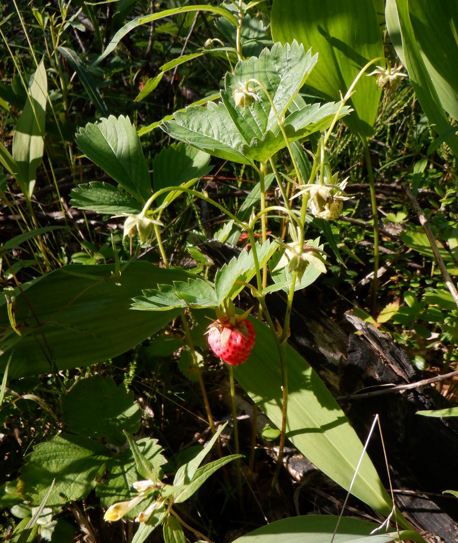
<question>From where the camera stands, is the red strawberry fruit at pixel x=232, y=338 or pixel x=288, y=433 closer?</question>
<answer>The red strawberry fruit at pixel x=232, y=338</answer>
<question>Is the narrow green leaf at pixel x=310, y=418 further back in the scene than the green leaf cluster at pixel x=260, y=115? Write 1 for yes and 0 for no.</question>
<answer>1</answer>
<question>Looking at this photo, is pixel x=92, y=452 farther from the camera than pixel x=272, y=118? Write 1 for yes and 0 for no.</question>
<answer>1</answer>
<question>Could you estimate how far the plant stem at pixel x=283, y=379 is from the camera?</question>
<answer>0.182 m</answer>
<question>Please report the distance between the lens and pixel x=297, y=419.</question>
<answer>0.193 m</answer>
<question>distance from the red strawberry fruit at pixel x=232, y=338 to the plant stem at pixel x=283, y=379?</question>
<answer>0.026 m</answer>
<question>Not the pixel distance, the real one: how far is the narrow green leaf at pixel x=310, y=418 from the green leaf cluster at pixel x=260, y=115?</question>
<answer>0.095 m</answer>
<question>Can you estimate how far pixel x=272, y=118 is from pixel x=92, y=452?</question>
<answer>0.119 m</answer>
